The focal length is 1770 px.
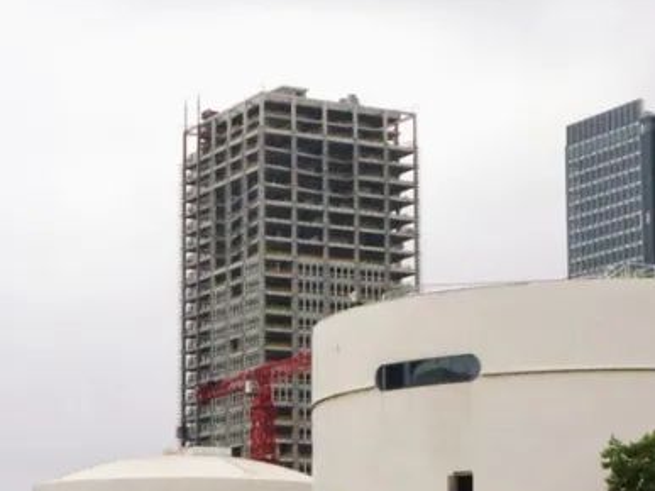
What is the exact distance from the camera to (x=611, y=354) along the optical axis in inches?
2825

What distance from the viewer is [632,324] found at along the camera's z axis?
236 feet

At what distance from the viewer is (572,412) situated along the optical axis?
71.5 metres

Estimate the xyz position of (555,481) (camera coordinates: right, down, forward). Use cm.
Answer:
(921, 951, 7093)

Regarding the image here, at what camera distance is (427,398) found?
2938 inches

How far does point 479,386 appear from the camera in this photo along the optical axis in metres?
73.3

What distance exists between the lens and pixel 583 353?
7211 centimetres

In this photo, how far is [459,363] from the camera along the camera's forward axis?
74.3m

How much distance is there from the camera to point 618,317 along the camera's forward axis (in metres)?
72.1

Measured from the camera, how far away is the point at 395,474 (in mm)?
75536
